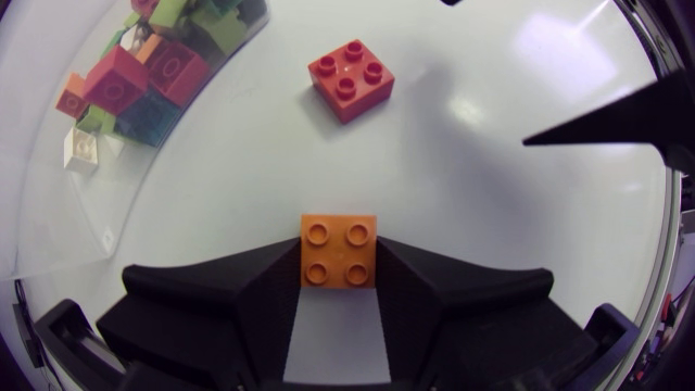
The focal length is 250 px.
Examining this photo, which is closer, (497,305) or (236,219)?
(497,305)

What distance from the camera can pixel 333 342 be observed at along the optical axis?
0.107 metres

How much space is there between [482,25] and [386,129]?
12.2 centimetres

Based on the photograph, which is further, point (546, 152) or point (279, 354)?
point (546, 152)

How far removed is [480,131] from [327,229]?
0.100m

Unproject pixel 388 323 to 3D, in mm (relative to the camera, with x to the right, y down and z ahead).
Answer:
(18, 51, 75)

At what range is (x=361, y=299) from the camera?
0.111 meters

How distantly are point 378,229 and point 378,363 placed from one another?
75 mm

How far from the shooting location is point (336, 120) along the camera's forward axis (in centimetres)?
12.7

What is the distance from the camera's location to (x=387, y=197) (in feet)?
0.389

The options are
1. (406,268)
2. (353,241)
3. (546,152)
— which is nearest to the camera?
(406,268)

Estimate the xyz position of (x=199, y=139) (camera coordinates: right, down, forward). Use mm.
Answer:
(-84, -23, 131)

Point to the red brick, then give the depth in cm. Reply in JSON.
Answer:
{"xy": [350, 78], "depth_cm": 10.7}

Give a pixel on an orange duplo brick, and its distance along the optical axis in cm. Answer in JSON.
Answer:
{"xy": [339, 252], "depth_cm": 9.6}

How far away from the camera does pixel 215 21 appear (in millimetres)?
105

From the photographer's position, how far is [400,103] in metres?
0.127

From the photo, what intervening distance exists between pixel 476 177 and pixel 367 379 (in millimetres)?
126

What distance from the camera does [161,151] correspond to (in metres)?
0.132

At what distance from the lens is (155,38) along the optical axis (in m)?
0.079
